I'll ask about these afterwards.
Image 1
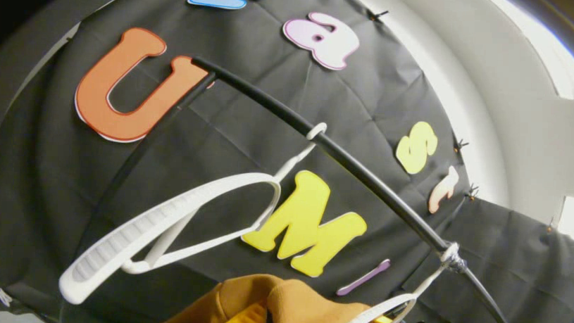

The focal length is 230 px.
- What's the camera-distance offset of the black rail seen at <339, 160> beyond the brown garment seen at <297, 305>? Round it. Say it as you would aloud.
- Five inches.
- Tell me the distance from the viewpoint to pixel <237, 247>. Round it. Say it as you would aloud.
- Twenty-one inches.
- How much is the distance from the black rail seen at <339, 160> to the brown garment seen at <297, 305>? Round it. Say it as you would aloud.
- Seven inches.
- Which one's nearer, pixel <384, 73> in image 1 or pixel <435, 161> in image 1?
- Pixel <384, 73> in image 1.
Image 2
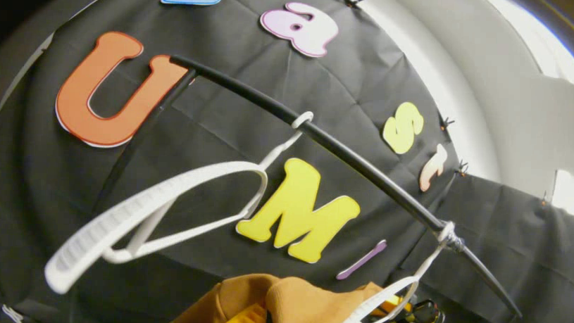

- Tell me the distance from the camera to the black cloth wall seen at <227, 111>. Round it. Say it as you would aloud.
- Nineteen inches.
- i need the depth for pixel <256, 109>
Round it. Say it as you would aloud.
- Twenty-one inches.
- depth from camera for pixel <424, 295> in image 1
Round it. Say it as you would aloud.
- Thirty inches.
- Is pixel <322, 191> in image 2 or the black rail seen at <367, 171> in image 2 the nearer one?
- The black rail seen at <367, 171> in image 2.
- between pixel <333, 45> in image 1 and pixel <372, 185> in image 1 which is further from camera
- Pixel <333, 45> in image 1.
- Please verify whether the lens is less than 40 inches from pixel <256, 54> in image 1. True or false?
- True.
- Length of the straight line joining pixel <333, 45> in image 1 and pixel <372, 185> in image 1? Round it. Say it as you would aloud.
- Twenty-one inches.
